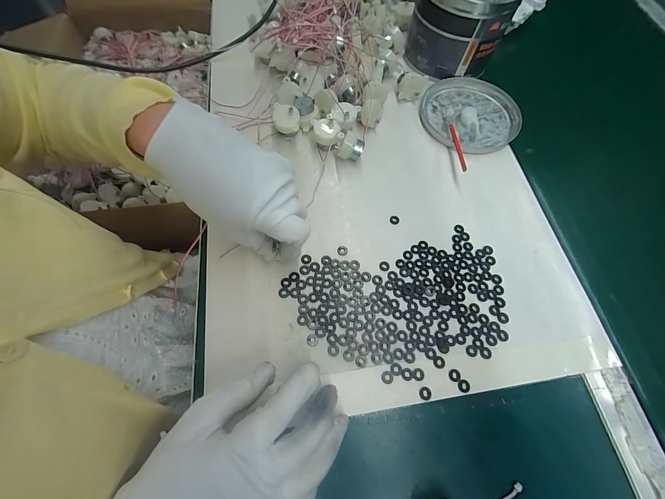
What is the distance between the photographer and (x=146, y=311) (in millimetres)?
260

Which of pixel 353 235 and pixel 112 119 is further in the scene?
pixel 353 235

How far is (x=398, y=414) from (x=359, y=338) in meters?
0.070

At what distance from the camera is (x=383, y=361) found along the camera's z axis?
265 millimetres

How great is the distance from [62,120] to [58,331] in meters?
0.181

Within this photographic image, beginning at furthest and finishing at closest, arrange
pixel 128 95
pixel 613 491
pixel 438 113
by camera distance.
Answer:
pixel 438 113
pixel 613 491
pixel 128 95

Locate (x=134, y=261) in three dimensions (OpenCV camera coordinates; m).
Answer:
(-0.176, 0.011, 0.259)

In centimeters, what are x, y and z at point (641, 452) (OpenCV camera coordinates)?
(25.8, 17.0, 24.3)

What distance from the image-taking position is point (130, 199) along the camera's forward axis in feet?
1.529

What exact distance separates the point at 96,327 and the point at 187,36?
0.620 meters

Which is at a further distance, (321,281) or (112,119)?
(321,281)

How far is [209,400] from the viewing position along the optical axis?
0.209 meters

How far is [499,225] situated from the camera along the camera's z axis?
0.330m

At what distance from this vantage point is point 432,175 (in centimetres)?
35.9

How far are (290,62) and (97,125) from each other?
0.827 ft

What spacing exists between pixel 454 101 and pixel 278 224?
0.334 m

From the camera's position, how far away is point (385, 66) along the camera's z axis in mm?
401

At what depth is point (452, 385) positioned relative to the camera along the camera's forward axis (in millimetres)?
259

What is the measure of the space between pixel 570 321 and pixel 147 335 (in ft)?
1.305

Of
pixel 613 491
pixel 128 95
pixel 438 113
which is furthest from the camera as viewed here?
pixel 438 113

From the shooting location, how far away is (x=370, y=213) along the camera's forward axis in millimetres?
330

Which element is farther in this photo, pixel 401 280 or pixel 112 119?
pixel 401 280

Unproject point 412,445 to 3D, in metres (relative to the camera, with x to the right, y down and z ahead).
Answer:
(0.066, 0.161, 0.241)
